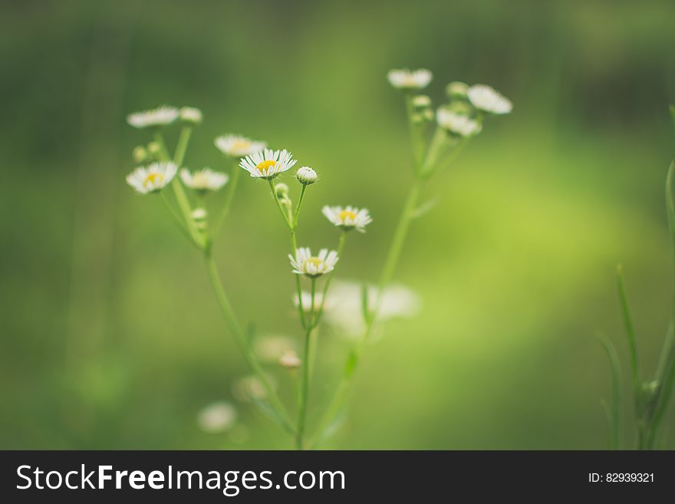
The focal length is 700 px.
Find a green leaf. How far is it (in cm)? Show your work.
Position in the image: (269, 411)
Opposite edges: (250, 396), (288, 427)
Span in the image = √((288 − 250)² + (427 − 396)²) = 49 px
Real span ≈ 1.4 cm
Depth = focal length × real span / span in the image = 700 × 1.4 / 49 = 20.0 cm
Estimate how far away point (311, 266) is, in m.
0.17
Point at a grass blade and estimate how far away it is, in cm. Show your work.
Position in the image: (629, 332)
Opposite edges: (618, 265), (638, 403)
Span in the image = √((638 − 618)² + (403 − 265)²) = 139 px
Real span ≈ 3.4 cm
Depth = focal length × real span / span in the image = 700 × 3.4 / 139 = 17.1 cm
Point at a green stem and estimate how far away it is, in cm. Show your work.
Position in the image: (244, 344)
Opposite edges: (204, 253), (290, 433)
Span in the image = √((290 − 204)² + (433 − 253)²) = 199 px
Real span ≈ 5.6 cm
Depth = focal length × real span / span in the image = 700 × 5.6 / 199 = 19.7 cm
